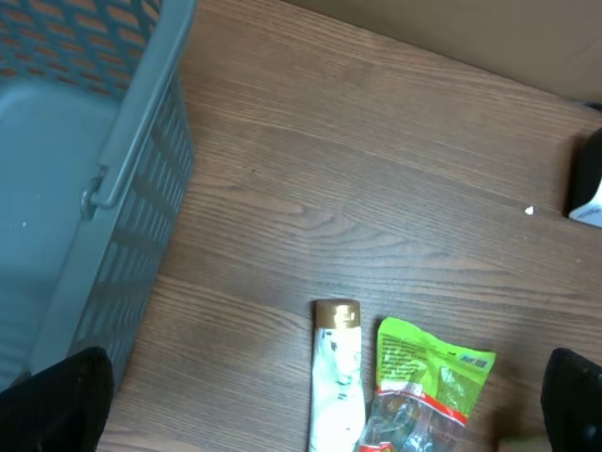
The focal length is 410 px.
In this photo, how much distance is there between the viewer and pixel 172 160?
356mm

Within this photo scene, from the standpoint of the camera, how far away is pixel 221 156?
0.48 meters

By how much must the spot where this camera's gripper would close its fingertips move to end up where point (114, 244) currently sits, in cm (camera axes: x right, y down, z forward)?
(-12.3, -2.2, 17.2)

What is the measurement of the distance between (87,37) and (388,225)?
1.171 ft

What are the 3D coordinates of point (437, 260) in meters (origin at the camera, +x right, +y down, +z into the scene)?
(0.165, 0.042, 0.486)

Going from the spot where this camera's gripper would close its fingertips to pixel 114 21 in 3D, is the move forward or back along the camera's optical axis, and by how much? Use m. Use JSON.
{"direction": "forward", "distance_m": 0.225}

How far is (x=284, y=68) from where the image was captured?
510 mm

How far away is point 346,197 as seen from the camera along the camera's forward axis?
489 millimetres

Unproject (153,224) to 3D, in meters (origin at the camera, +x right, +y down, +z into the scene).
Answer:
(-0.127, -0.002, 0.358)

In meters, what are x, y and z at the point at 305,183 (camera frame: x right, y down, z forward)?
(0.006, -0.050, 0.488)

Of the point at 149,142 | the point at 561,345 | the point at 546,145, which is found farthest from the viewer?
the point at 546,145

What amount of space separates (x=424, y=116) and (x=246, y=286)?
30.8 cm

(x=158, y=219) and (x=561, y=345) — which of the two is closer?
(x=158, y=219)

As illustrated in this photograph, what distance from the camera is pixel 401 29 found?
515 millimetres

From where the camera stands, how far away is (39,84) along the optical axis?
47.9 centimetres

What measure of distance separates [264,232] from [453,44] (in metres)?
0.34

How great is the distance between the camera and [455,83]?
0.53 m

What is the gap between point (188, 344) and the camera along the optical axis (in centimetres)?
44.9

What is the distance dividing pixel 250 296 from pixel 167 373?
118 mm

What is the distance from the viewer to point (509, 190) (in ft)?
1.67

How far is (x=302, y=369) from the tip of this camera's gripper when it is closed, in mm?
380

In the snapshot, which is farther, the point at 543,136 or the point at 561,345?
the point at 543,136

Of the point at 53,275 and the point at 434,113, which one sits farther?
the point at 434,113

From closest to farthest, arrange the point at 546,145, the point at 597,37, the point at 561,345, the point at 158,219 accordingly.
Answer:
the point at 158,219, the point at 597,37, the point at 561,345, the point at 546,145

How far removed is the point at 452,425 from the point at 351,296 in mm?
173

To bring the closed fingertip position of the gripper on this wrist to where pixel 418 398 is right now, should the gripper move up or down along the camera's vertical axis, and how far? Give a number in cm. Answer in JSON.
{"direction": "down", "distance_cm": 14.7}

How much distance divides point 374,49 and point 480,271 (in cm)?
31.4
